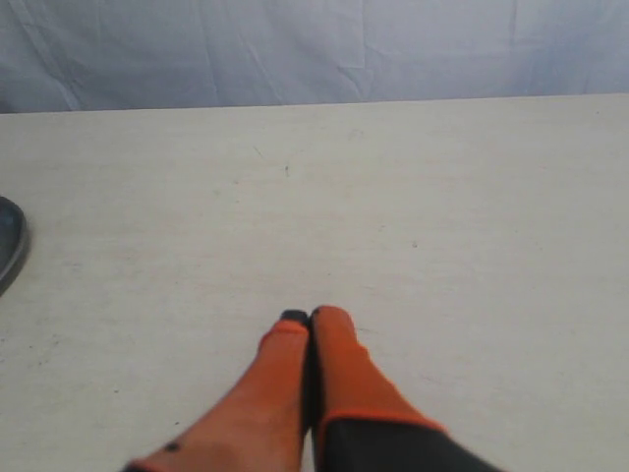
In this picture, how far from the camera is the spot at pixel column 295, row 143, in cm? Around 57.1 centimeters.
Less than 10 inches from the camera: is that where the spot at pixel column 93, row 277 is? No.
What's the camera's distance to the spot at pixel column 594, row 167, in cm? Around 47.4 centimeters.
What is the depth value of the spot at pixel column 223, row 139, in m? Around 0.593 meters.
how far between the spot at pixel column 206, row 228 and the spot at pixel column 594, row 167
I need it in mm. Around 375 millimeters.
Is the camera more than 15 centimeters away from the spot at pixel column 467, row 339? Yes.
